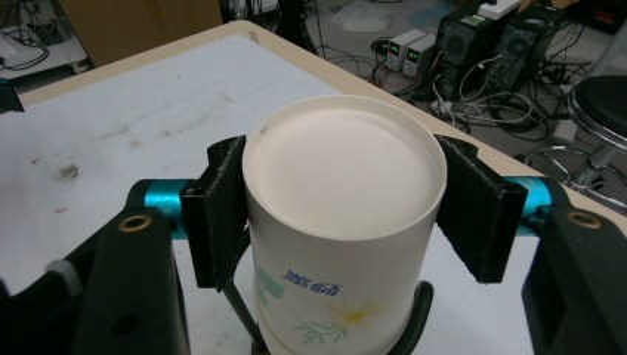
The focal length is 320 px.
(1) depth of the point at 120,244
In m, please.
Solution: 0.062 meters
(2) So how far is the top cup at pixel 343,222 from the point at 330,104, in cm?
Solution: 4.5 centimeters
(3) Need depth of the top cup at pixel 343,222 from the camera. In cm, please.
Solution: 8.0 centimeters
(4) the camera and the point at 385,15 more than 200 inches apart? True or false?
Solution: False
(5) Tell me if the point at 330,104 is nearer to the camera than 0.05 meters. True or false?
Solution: False
